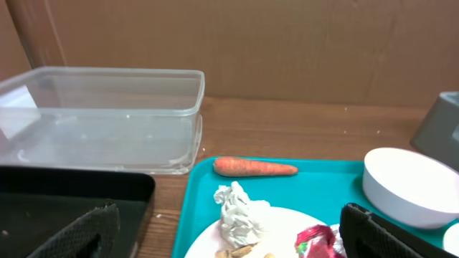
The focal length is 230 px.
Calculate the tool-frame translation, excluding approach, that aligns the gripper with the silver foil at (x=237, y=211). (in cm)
It's 0.7 cm to the right and 10.6 cm down in the gripper's frame.
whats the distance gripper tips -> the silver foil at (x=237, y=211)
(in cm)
I'd put it at 14.9 cm.
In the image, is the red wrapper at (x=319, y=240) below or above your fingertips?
In the image, the red wrapper at (x=319, y=240) is below the fingertips.
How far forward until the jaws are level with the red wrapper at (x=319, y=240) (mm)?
Approx. 91 mm.
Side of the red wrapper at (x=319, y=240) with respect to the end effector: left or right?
Right!
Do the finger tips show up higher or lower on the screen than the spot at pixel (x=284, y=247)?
The finger tips are higher in the photo.
